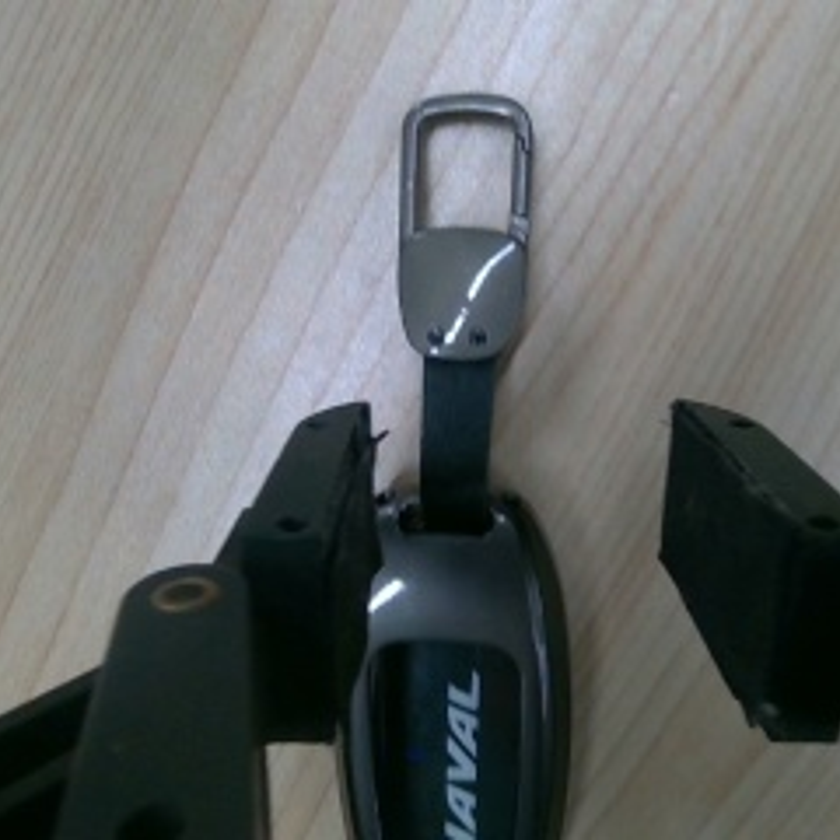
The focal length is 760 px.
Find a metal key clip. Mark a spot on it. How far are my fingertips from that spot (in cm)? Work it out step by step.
Where the fingertips would meet: at (506, 470), depth ≈ 11.4 cm
Metal key clip: at (463, 264), depth ≈ 12.0 cm
Forward = object depth - fingertip depth = 12.0 - 11.4 = 0.6 cm
Right of the fingertips ≈ -0.6 cm
Down from the fingertips ≈ -3.2 cm
Total distance = √(forward² + right² + down²) = √(0.6² + (-0.6)² + (-3.2)²) = 3.3 cm
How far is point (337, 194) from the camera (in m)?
0.130
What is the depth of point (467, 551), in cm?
12.3
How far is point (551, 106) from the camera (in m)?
0.124
